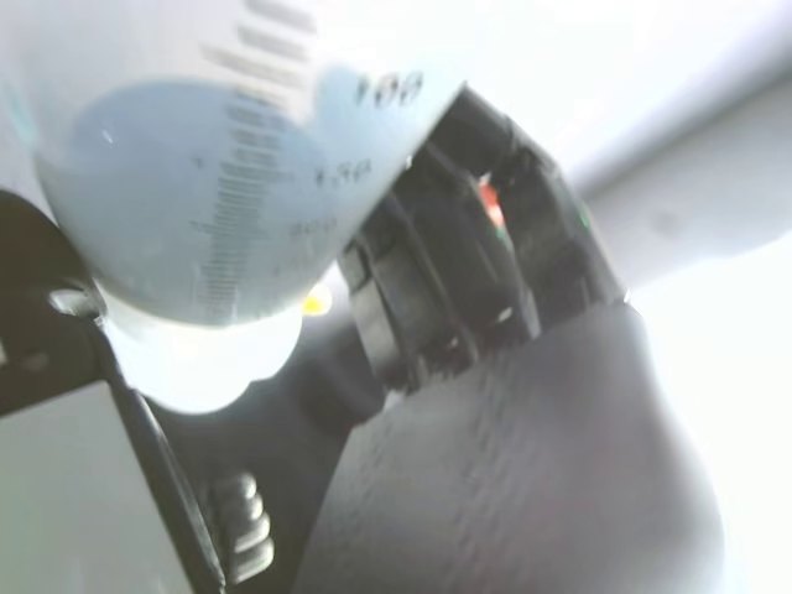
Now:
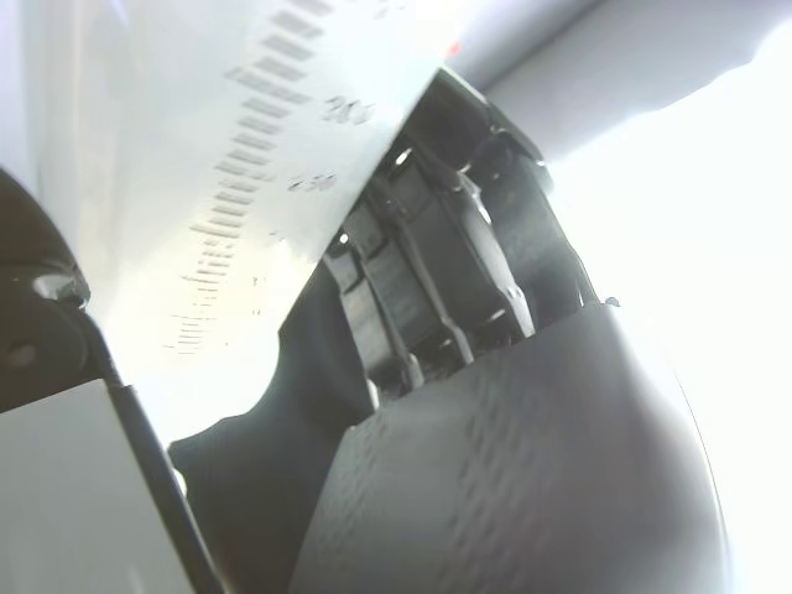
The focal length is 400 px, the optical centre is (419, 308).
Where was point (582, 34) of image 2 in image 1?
[627, 187]
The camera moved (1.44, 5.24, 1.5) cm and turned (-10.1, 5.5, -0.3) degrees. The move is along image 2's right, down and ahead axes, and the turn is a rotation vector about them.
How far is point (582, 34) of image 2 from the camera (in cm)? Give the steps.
Same point in image 1: (627, 187)
Lens distortion: small
Without the rotation = (627, 187) rotated by (10.1, -5.5, 0.3) degrees = (594, 114)
Disparity in y = 114 - 34 = 80 px
Pixels from centre = 114 - 308 = -194 px
Depth = (focal length × move down - pixels from centre × move ahead) / disparity = (400 × 5.24 - (-194) × 1.5) / 80 = (2096 - (-291)) / 80 = 2387 / 80 = 29.8 cm
